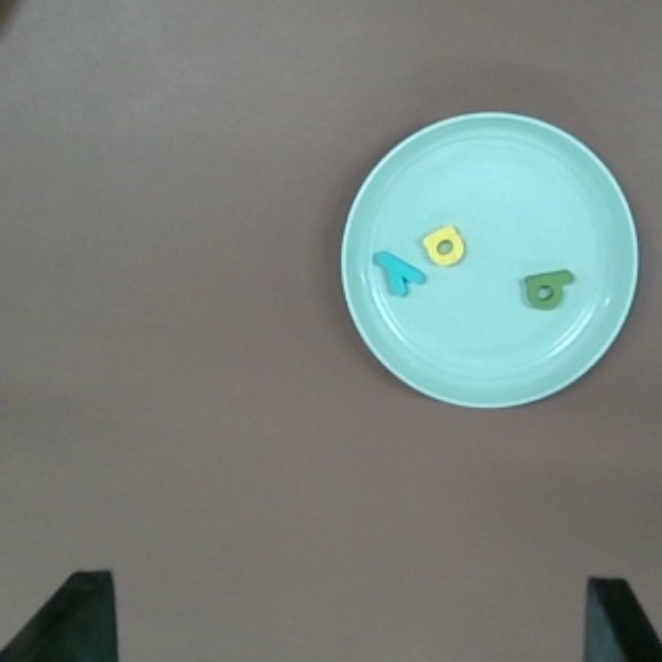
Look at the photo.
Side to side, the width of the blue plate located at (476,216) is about 7.8 in.
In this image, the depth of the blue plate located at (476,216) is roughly 21.7 in.
